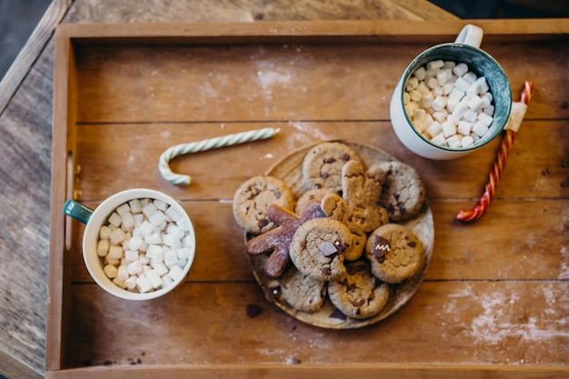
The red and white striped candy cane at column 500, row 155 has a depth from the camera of 0.706 m.
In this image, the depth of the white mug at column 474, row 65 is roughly 0.687 m.
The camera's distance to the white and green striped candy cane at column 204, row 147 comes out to 0.708 m.
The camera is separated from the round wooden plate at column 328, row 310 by 0.687 m.
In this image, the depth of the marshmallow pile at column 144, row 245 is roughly 0.674 m.
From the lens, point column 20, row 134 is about 0.737 m away.
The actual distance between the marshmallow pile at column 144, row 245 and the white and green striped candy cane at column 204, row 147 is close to 0.100 m.
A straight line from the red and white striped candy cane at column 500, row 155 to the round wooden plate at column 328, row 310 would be 0.199 m long.
